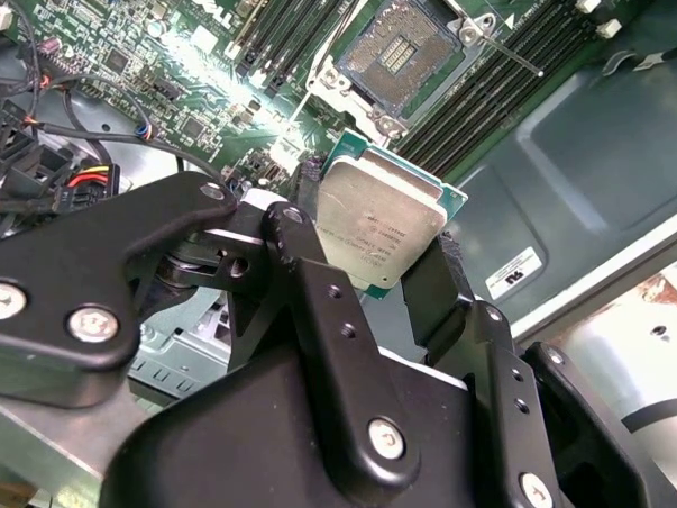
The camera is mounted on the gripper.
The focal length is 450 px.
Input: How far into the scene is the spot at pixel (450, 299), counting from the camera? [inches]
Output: 5.3 in
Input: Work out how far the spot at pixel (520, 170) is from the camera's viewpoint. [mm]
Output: 265 mm
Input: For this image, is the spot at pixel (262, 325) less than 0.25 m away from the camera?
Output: yes
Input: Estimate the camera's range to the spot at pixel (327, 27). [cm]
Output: 25.5 cm
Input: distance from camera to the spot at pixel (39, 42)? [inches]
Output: 10.4 in
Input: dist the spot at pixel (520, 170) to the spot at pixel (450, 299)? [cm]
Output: 16.4 cm
